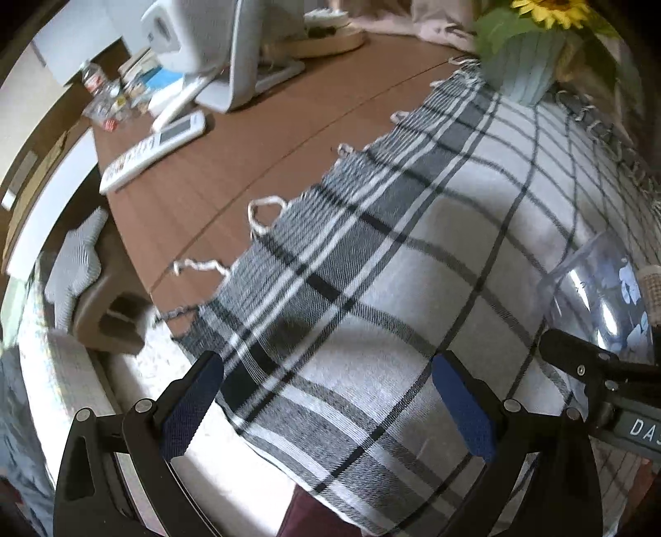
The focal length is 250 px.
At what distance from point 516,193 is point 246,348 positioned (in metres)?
0.235

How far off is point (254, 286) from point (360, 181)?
10.5 cm

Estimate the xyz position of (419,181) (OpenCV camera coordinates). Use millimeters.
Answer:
(69, -74, 170)

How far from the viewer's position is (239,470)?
29.15 inches

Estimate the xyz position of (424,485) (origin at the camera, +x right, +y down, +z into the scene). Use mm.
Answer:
(57, 121, 105)

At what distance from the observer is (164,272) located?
0.176m

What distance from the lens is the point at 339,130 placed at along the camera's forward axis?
0.205 meters

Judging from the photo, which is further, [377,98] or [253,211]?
[377,98]

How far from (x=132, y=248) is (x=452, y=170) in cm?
29.2

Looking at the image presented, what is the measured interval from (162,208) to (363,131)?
0.203m

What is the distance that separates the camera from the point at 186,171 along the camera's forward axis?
21.3 centimetres

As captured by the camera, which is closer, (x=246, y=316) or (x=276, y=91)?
(x=246, y=316)

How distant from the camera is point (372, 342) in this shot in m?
0.138

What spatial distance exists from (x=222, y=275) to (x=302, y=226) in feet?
0.216

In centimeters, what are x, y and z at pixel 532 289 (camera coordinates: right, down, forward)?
(14.4, 0.7, 13.5)

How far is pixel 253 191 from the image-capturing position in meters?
0.190

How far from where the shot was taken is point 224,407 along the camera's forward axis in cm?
13.3

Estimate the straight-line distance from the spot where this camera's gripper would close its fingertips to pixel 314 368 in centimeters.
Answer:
1.7

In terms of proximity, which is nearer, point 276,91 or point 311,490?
point 311,490

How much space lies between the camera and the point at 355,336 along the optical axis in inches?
5.52

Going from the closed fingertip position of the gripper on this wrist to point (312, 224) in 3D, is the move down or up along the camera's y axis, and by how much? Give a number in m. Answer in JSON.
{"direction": "up", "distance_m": 0.072}

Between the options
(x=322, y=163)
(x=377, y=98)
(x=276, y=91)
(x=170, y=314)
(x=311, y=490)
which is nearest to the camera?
(x=311, y=490)

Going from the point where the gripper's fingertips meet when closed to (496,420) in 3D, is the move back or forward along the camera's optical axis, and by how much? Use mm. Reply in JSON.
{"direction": "back", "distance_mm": 74}

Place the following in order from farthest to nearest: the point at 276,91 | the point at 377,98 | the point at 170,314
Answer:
1. the point at 276,91
2. the point at 377,98
3. the point at 170,314

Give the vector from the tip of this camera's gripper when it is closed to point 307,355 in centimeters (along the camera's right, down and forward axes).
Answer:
(-1.0, 0.8, 0.9)

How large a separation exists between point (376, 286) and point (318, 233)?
0.051 meters

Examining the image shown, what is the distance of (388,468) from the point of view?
0.368ft
